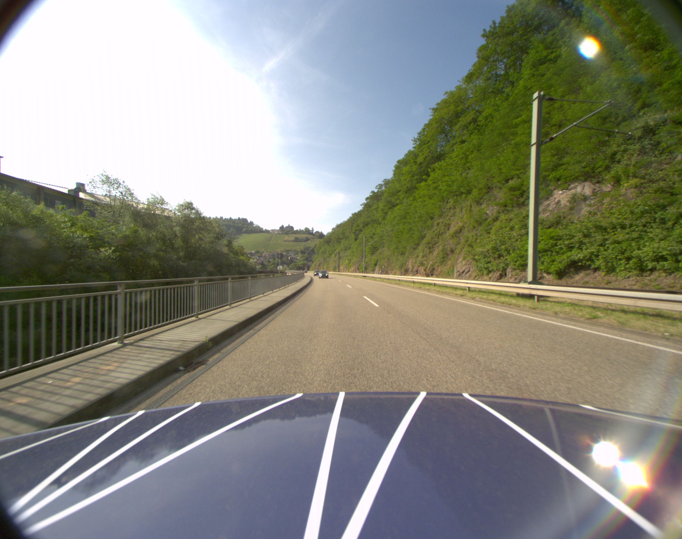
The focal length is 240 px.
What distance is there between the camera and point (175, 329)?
6.38m

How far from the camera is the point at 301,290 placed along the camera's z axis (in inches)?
757

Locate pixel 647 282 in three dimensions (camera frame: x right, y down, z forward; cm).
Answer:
(1366, 58, 1058)

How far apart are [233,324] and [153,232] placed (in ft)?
120

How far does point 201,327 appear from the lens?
21.8ft

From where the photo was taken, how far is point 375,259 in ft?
210

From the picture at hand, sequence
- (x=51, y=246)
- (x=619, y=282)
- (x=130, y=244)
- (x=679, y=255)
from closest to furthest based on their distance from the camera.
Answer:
1. (x=679, y=255)
2. (x=619, y=282)
3. (x=51, y=246)
4. (x=130, y=244)

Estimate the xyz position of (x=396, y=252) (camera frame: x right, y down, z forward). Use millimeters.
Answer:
(11138, -3393, 48213)

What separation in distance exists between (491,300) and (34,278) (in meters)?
26.6

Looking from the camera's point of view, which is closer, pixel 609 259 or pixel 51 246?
pixel 609 259

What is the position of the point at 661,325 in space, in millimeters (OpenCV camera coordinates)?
(6703, 1173, 4951)

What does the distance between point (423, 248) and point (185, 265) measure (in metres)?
33.3

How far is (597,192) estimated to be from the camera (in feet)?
47.7

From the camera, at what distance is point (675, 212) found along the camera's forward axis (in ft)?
34.4

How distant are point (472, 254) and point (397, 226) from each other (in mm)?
26017

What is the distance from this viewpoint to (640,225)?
11338 mm

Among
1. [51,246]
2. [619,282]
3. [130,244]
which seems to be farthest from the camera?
[130,244]

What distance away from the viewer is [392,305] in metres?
11.0

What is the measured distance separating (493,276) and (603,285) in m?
8.16

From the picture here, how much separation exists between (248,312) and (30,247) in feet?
65.9

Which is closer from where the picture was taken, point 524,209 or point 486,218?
point 524,209

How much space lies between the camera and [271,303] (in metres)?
11.4
